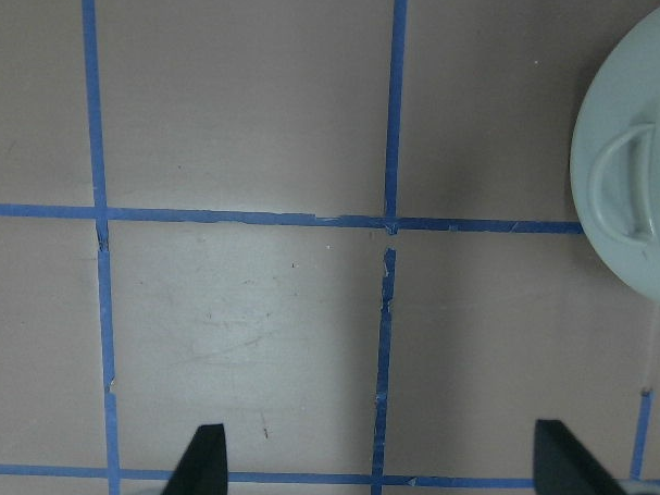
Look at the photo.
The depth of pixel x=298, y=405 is 44.8 cm.
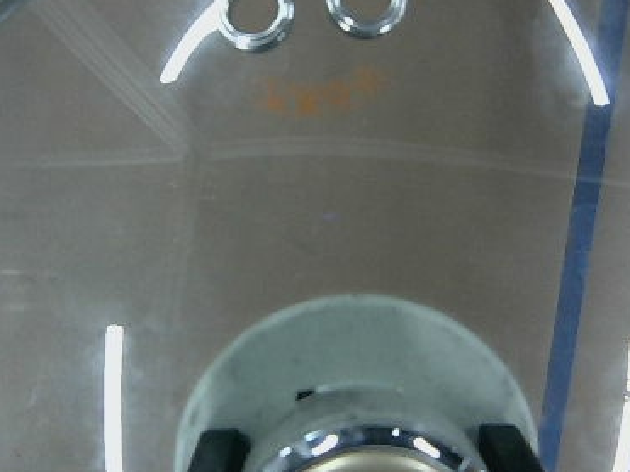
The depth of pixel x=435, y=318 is 15.9 cm.
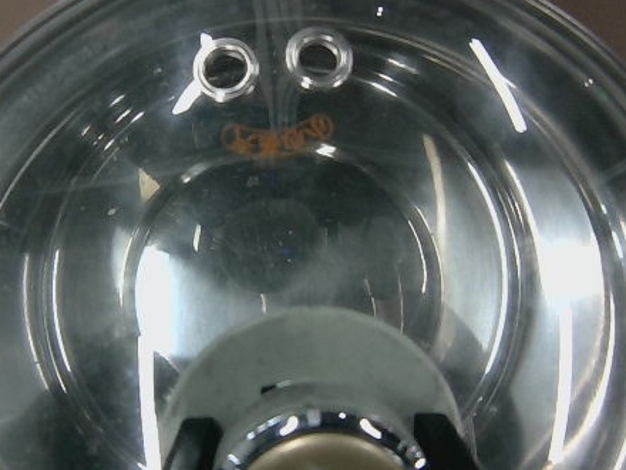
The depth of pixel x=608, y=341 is 21.2 cm.
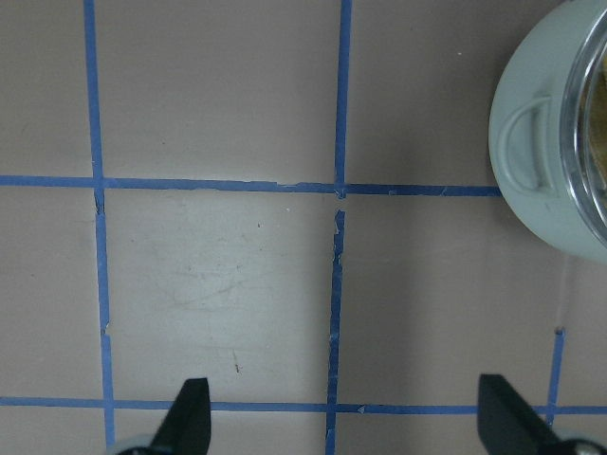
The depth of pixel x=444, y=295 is 45.6 cm.
